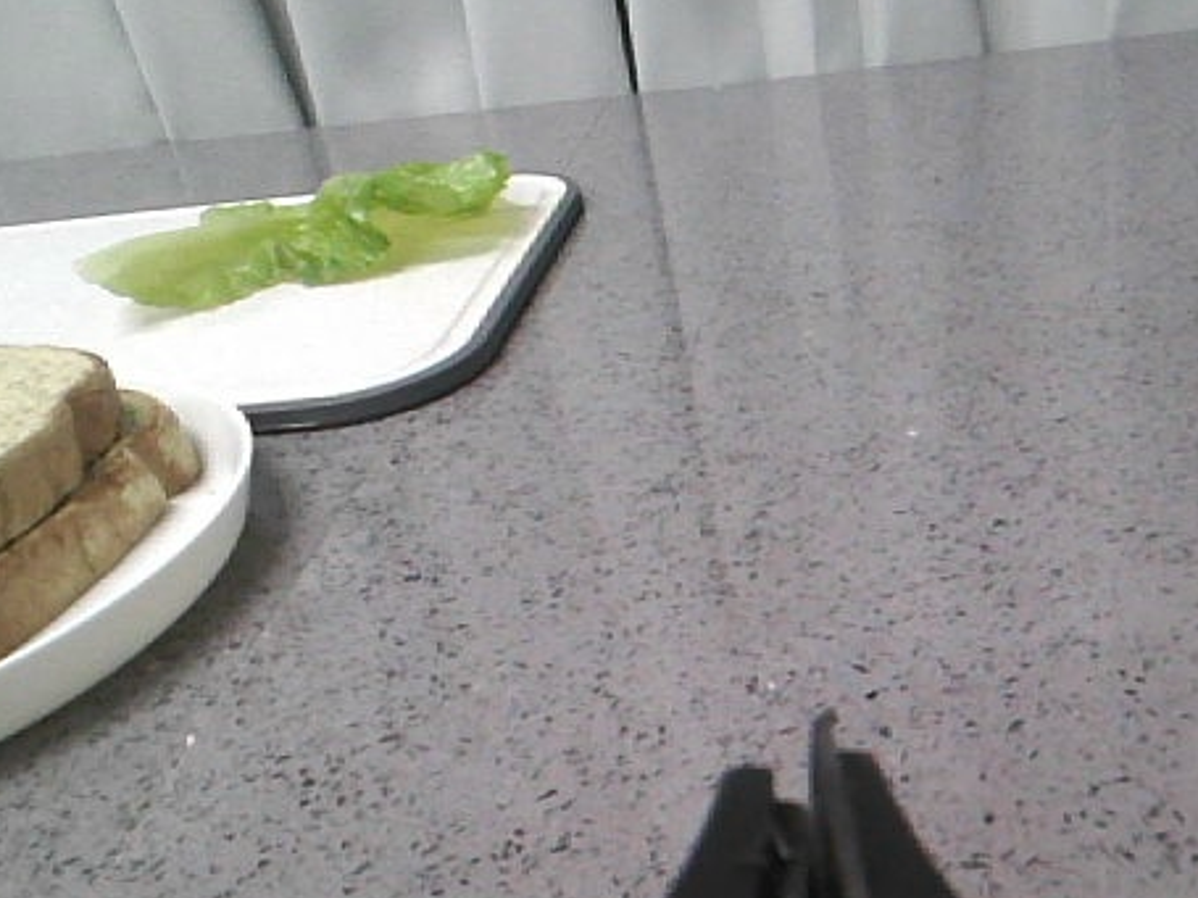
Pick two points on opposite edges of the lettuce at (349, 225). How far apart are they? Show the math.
Real size ≈ 14.7 cm
Edge pixels: (107, 288), (505, 185)
Size in the image = √((505 - 107)² + (288 - 185)²) = 411 px
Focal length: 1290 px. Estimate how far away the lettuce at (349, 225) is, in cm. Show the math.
Distance from the camera = focal length × real size / size in the image = 1290 × 14.7 / 411 = 46.1 cm
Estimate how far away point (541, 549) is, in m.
0.309
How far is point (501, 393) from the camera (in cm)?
39.4
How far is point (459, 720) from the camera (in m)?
0.254
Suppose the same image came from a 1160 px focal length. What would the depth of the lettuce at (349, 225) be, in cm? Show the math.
Distance from the camera = focal length × real size / size in the image = 1160 × 14.7 / 411 = 41.5 cm
